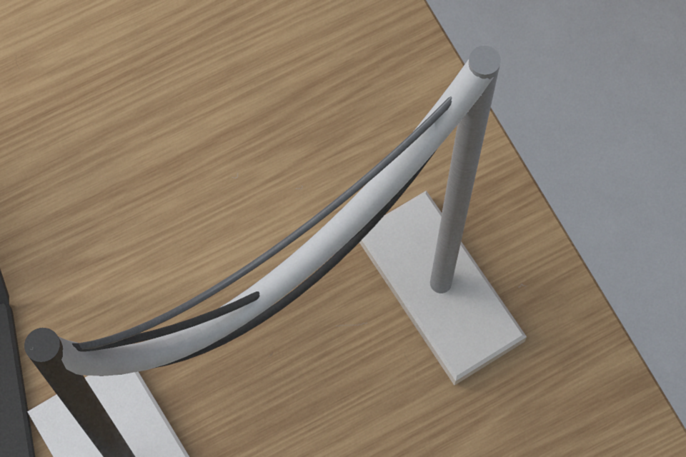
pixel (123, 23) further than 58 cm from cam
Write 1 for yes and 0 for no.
1
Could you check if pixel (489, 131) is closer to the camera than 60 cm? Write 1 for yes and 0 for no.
0
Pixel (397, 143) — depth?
roughly 100.6 cm
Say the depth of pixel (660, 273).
roughly 180.1 cm
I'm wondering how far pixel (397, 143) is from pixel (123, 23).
roughly 19.3 cm
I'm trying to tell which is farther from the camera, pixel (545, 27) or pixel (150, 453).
pixel (545, 27)
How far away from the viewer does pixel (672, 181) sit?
roughly 183.6 cm
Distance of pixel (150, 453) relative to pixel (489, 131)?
roughly 28.9 cm
